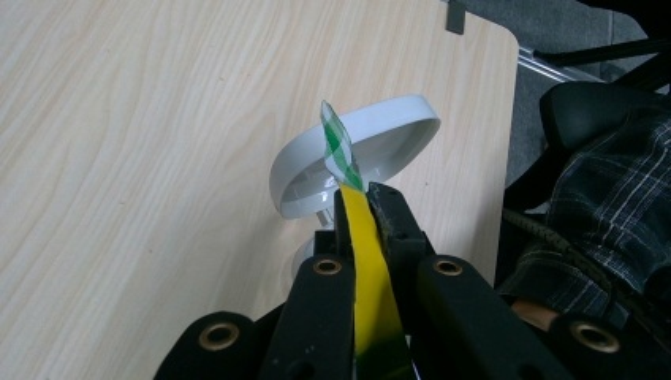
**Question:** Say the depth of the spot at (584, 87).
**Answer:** The spot at (584, 87) sits about 37.9 cm away.

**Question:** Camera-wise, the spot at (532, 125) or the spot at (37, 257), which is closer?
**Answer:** The spot at (37, 257) is closer.

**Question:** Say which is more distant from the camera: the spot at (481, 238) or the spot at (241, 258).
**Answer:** The spot at (481, 238) lies farther out.

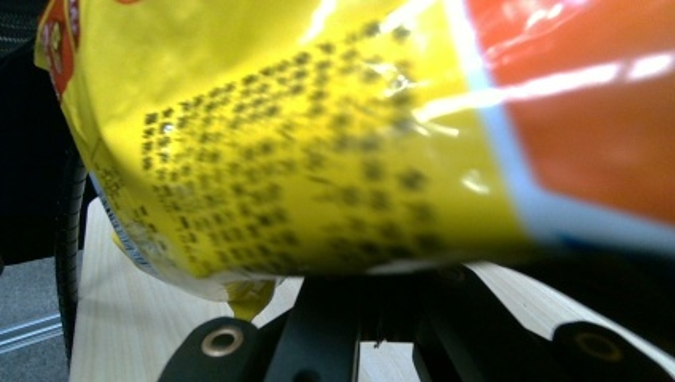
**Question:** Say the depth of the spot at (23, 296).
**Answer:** The spot at (23, 296) sits about 104.4 cm away.

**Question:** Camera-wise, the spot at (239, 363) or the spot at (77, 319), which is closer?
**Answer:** The spot at (239, 363) is closer.

